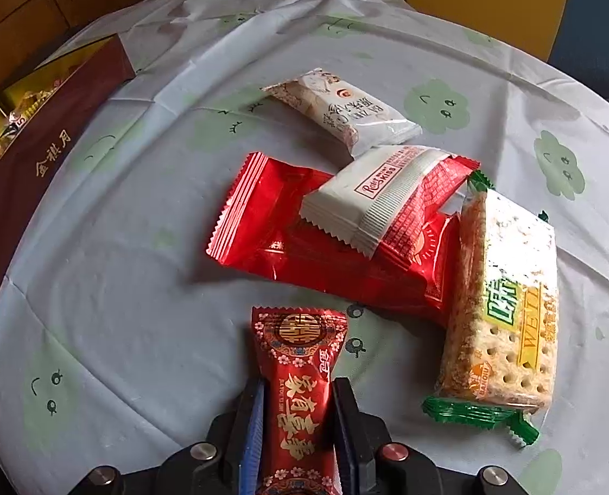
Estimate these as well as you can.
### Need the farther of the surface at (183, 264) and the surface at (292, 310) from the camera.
surface at (183, 264)

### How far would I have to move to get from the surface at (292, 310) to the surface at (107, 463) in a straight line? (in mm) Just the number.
106

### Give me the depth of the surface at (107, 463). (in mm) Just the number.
101

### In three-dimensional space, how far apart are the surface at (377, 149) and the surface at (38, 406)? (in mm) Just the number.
207

